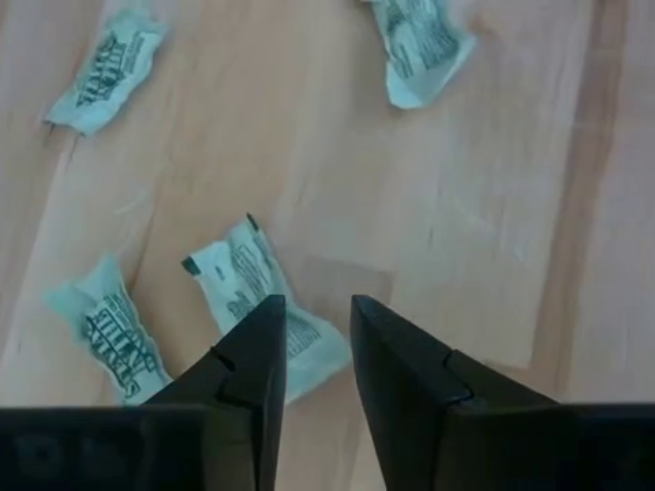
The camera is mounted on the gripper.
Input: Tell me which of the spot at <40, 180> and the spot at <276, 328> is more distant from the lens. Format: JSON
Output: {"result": "spot at <40, 180>"}
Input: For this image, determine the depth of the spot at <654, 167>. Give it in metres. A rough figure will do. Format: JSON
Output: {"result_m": 0.14}
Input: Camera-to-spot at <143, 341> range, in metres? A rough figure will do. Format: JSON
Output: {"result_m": 0.14}
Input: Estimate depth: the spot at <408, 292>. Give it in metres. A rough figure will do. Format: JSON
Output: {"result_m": 0.14}
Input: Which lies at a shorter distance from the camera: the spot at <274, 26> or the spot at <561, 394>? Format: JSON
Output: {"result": "spot at <561, 394>"}
